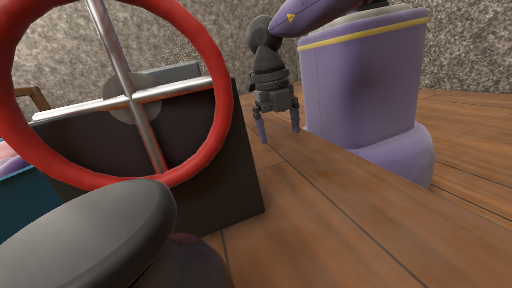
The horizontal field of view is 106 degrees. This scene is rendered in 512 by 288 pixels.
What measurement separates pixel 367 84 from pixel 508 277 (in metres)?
0.424

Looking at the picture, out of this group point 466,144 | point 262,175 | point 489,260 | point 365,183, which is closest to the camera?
point 489,260

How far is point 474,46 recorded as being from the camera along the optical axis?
1.227 metres

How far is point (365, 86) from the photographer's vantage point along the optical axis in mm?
477

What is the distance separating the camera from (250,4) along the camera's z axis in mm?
2786

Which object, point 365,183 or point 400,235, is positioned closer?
point 400,235

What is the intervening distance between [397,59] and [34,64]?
3578mm

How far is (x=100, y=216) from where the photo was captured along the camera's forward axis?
0.070 metres

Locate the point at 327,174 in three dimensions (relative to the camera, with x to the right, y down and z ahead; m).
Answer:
(0.110, 0.047, 0.297)

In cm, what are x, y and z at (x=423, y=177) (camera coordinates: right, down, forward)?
(45.5, 9.1, 52.7)

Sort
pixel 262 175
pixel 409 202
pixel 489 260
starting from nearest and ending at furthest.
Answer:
1. pixel 489 260
2. pixel 409 202
3. pixel 262 175

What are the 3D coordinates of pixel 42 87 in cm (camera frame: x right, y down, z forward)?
(-263.9, -69.8, 239.4)

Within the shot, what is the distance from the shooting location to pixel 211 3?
2641 mm

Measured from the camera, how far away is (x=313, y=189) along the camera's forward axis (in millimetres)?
272

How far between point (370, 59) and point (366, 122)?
0.156m

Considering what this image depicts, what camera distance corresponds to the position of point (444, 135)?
2.897ft

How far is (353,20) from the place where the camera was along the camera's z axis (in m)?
0.450

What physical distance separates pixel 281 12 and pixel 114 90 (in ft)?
0.833

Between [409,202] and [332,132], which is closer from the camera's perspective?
[409,202]

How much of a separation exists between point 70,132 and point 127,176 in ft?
0.183

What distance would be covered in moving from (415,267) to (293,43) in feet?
11.460

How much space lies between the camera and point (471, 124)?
36.34 inches

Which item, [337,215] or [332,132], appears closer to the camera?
[337,215]
